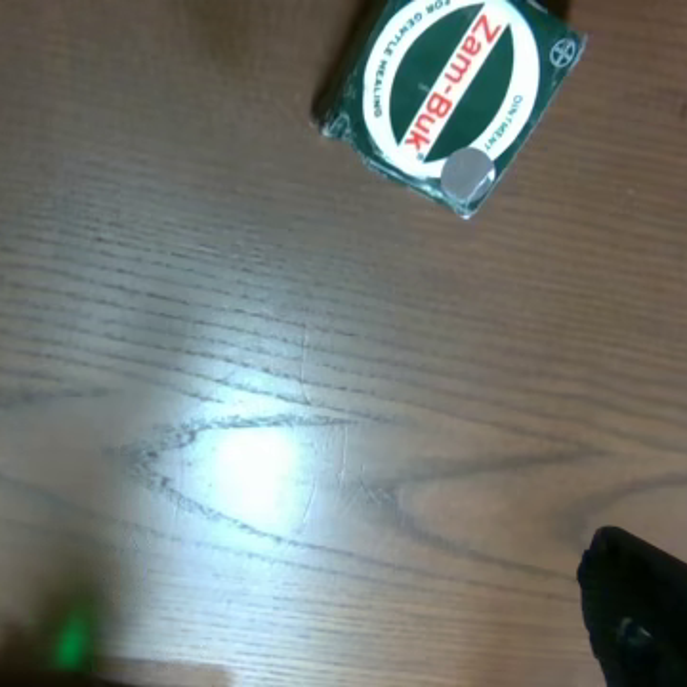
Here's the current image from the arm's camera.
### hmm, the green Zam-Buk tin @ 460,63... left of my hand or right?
right

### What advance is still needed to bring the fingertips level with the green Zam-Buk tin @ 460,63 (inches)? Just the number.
5.3

